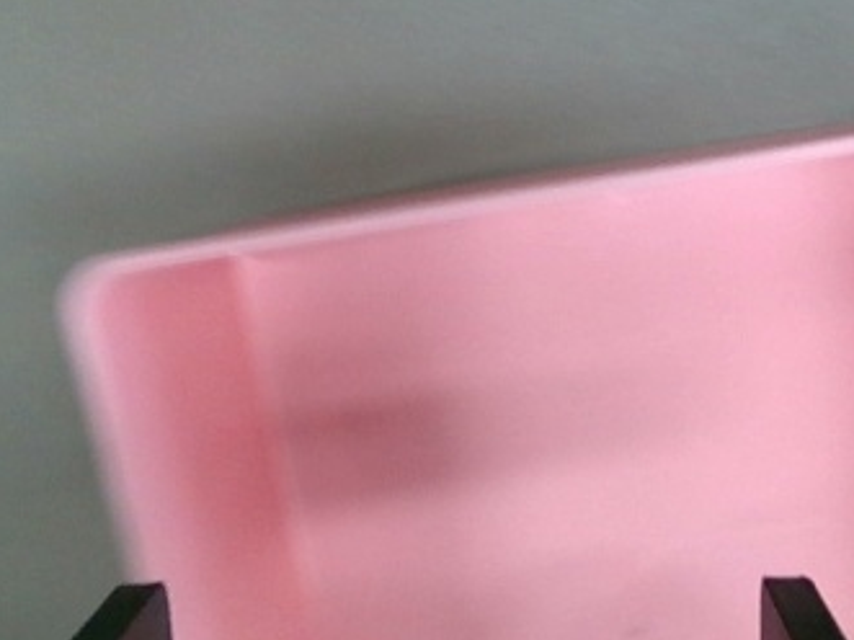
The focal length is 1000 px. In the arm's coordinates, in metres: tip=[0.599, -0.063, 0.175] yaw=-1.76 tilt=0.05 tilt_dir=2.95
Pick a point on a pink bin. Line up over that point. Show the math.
Pink bin: pixel (166, 463)
Going straight down, the gripper lands at: (494, 325)
Gap right in the picture ≈ -0.088 m
Gap up in the picture ≈ -0.019 m
Picture right, in the arm's axes = (cos(yaw), sin(yaw)) = (cos(-1.76), sin(-1.76)) = (-0.188, -0.982)
Picture up, in the arm's axes = (-sin(yaw), cos(yaw)) = (0.982, -0.188)
Move = gap right × picture right + gap up × picture up = -0.088 × (-0.188, -0.982) + (-0.019) × (0.982, -0.188) = (-0.002, 0.090) m
Target = tip + move = (0.599, -0.063) + (-0.002, 0.090) = (0.597, 0.027) m
Distance to move = √((-0.002)² + 0.090²) = 0.090 m
Lined up to begin with (within 0.02 m)? 0.090 ≥ 0.02, so no
